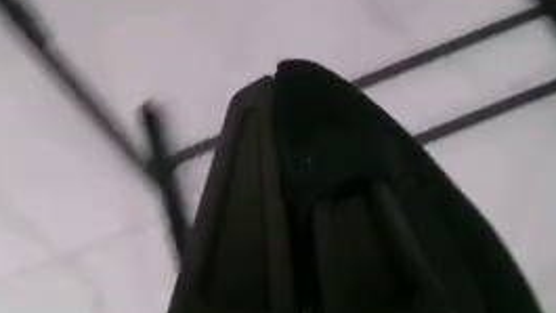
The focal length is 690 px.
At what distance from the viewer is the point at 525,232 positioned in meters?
1.02

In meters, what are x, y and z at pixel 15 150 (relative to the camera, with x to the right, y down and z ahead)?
(-0.504, -0.011, 1.270)

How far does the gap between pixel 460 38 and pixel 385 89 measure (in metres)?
0.16

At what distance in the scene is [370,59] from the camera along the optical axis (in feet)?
3.98

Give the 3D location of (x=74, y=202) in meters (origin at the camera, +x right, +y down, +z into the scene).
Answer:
(-0.363, 0.083, 1.191)

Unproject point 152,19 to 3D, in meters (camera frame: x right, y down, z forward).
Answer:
(-0.258, -0.276, 1.359)

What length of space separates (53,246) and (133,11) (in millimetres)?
516

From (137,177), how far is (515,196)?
615 mm

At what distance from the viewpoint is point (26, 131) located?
1284mm

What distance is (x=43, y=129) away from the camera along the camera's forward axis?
128.0 centimetres

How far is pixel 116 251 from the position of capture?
3.710 feet

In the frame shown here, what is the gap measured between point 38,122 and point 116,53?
204 millimetres

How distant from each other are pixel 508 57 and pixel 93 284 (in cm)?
78.2

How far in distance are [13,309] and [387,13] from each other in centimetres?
83.2

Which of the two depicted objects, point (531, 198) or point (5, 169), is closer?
point (531, 198)

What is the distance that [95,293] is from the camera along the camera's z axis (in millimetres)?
1104

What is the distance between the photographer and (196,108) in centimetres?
123.8

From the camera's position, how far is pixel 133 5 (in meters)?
1.39

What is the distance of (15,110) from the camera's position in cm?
131.5
